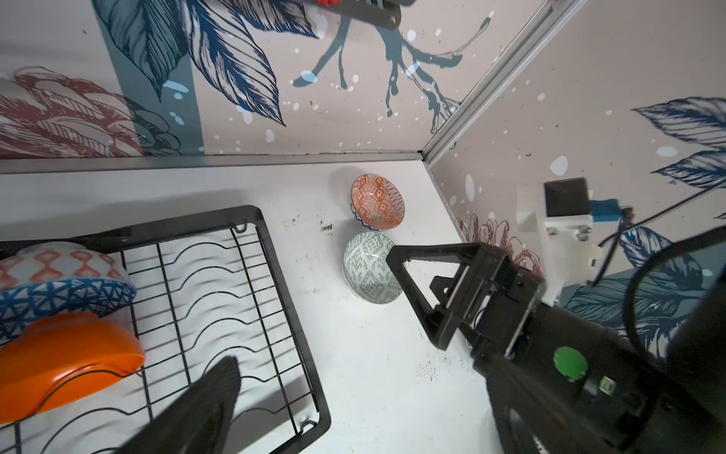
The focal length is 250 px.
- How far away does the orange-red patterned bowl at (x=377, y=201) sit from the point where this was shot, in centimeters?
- Approx. 54.5 cm
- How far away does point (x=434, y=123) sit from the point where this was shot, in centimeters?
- Approx. 66.6 cm
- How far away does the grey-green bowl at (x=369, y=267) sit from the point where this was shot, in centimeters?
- Approx. 47.5 cm
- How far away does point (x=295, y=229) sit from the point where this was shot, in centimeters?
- Approx. 45.7 cm
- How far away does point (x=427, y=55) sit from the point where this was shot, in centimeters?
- Approx. 48.1 cm
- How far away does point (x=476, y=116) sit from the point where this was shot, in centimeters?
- Approx. 62.8 cm
